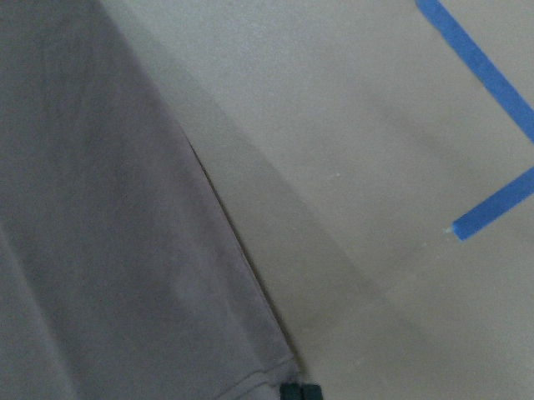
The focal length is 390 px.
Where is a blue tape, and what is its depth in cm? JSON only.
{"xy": [497, 85], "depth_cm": 18.8}
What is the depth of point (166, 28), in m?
0.219
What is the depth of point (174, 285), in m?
0.202
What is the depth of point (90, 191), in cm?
21.5
